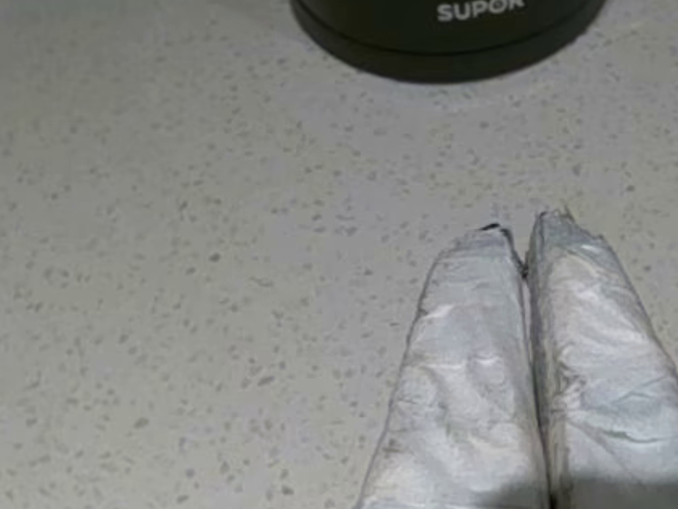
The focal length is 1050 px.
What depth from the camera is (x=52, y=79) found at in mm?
454

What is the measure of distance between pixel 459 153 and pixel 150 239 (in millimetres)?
120

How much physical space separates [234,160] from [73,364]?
3.96 inches

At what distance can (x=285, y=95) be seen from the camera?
42.8 centimetres

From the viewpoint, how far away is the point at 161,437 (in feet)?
1.136

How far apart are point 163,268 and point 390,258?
8.3 cm

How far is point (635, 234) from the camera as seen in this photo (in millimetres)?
361

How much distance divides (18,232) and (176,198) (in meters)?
0.061

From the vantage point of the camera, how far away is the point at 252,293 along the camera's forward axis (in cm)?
37.4

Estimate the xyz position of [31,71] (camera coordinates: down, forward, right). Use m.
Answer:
(-0.077, 0.458, -0.128)

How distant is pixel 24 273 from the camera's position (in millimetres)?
395

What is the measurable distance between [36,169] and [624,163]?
228 millimetres

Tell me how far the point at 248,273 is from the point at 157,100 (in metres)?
0.099

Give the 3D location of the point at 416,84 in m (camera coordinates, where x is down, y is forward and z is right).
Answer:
(-0.068, 0.422, 0.032)

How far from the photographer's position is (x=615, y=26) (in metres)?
0.422

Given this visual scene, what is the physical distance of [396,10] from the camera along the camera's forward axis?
0.397 m

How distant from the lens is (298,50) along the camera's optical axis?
44.2 centimetres

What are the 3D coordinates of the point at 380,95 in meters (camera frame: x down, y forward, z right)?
(-0.063, 0.421, 0.018)
